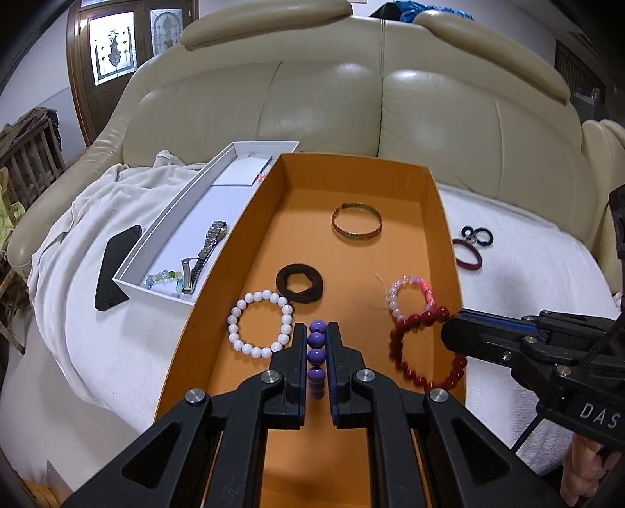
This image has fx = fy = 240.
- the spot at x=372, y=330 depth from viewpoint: 20.1 cm
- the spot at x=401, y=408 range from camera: 6.1 cm
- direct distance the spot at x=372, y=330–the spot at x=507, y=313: 16.4 cm
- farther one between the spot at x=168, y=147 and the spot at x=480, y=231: the spot at x=168, y=147
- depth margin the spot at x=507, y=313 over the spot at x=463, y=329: 10.0 cm
